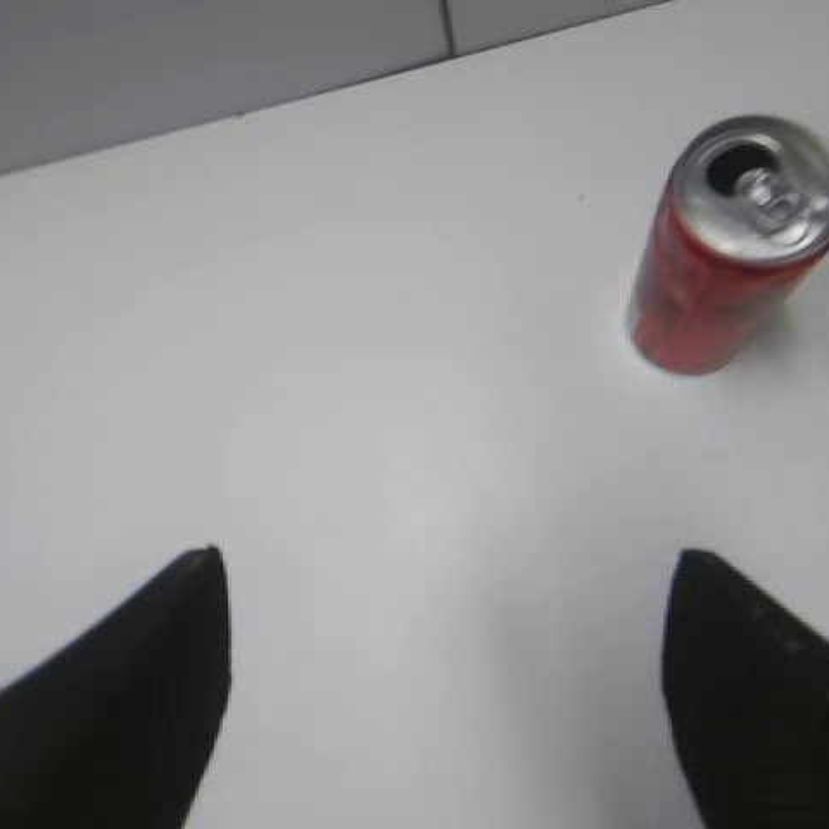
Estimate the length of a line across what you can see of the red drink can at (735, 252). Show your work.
Real span ≈ 5.4 cm
Endpoints: (663, 188), (783, 295)
Span in the image = √((783 − 663)² + (295 − 188)²) = 161 px
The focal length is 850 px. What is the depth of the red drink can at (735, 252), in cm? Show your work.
Distance from the camera = focal length × real span ÷ span in the image = 850 × 5.4 ÷ 161 = 28.5 cm
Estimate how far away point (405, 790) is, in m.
0.368
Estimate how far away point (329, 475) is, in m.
0.406
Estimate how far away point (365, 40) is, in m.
0.425
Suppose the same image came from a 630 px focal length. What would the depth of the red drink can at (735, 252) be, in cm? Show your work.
Distance from the camera = focal length × real span ÷ span in the image = 630 × 5.4 ÷ 161 = 21.1 cm
